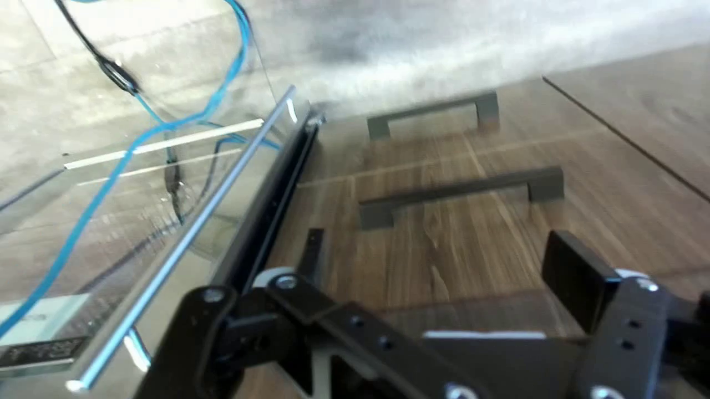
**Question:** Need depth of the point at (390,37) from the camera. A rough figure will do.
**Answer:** Approx. 84cm

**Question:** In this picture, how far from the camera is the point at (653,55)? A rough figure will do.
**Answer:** Approx. 77cm

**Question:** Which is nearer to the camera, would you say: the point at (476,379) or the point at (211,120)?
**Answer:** The point at (476,379)

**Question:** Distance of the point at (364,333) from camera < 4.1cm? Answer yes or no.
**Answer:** No

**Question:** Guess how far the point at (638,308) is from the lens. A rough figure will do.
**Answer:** Approx. 10cm

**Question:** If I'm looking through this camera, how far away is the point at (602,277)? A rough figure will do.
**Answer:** Approx. 13cm

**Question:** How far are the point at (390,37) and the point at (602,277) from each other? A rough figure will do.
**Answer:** Approx. 81cm

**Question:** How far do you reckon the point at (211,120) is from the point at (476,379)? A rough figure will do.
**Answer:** Approx. 98cm

